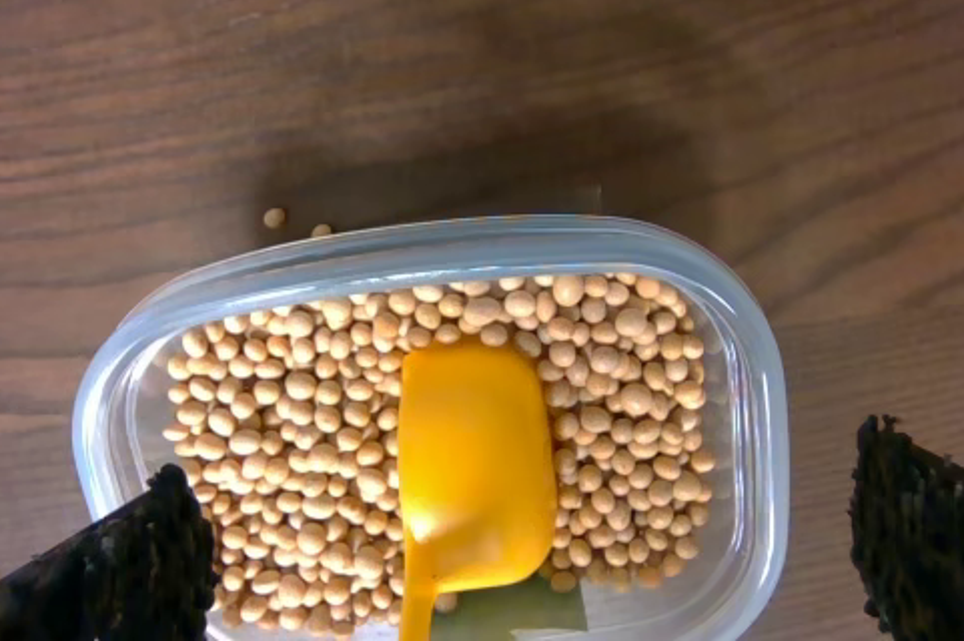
- Compute the distance between the fingertips and the yellow scoop @ (477, 477). Give it in m.
- The gap is 0.058m.
